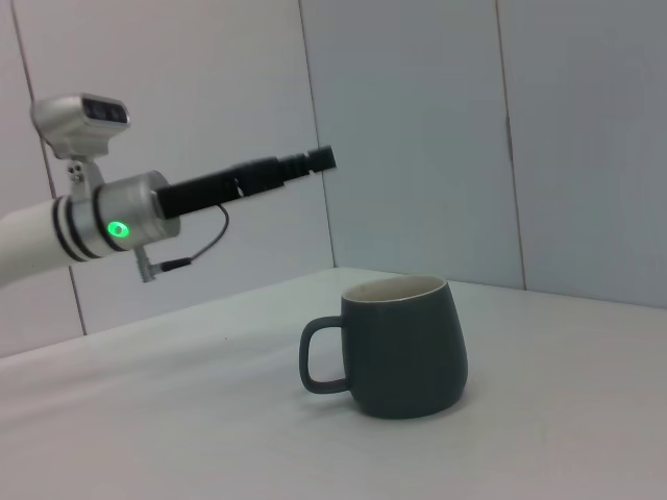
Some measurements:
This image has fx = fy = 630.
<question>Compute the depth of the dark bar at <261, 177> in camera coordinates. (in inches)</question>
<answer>20.7 in</answer>
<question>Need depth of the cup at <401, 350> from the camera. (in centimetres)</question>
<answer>45.9 cm</answer>
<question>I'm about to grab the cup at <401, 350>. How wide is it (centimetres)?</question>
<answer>13.1 cm</answer>
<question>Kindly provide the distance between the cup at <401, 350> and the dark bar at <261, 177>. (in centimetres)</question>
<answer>18.7 cm</answer>
